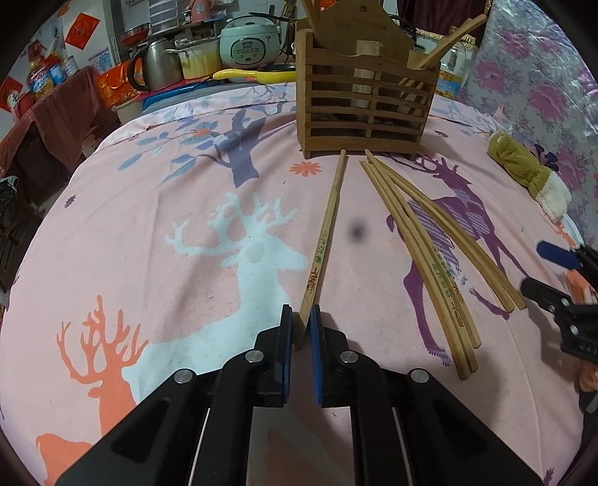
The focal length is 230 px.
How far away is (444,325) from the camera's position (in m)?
0.122

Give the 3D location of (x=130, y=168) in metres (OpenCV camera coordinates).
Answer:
(-0.222, -0.113, 0.224)

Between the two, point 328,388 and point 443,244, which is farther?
point 443,244

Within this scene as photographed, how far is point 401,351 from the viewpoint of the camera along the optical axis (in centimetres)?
11.6

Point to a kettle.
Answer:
(157,64)

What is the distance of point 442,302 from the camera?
130 millimetres

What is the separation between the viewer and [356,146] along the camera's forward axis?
22.5 centimetres

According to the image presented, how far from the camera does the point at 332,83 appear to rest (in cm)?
16.9

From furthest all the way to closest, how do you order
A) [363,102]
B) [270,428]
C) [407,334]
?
[363,102], [407,334], [270,428]

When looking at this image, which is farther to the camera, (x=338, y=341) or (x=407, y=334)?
(x=407, y=334)

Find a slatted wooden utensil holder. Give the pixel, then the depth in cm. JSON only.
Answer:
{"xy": [368, 101], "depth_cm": 18.7}

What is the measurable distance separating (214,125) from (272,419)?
34.7 cm

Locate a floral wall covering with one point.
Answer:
(542, 75)

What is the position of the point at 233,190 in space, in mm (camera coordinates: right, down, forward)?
(-57, -55, 187)

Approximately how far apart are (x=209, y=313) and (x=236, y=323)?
1.8 cm

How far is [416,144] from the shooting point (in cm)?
22.8

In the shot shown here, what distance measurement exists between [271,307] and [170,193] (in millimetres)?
147

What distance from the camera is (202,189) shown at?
0.620ft

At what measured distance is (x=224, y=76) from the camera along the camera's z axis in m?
0.487

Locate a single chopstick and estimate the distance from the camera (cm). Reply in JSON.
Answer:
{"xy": [325, 232], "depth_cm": 16.4}

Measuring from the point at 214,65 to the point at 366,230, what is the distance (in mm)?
864
